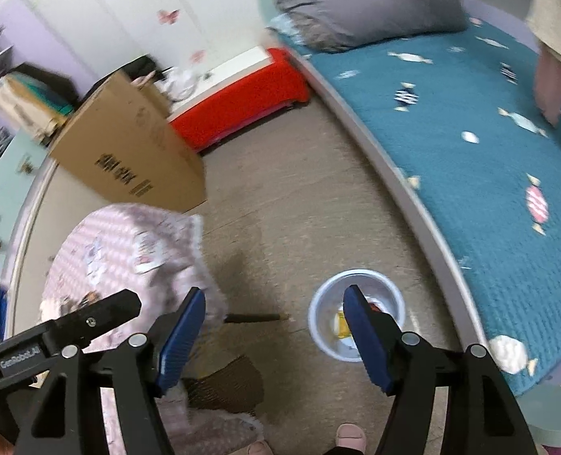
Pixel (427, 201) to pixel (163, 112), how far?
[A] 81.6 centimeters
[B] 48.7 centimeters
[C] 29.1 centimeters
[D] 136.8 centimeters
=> D
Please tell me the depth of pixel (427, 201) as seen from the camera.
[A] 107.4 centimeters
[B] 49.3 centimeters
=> B
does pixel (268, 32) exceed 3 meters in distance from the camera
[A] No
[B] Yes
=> A
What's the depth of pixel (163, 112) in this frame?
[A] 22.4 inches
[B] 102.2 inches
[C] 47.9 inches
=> C
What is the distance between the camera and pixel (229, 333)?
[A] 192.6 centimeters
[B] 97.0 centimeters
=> B
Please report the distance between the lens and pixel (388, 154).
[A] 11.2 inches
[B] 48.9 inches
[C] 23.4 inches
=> C
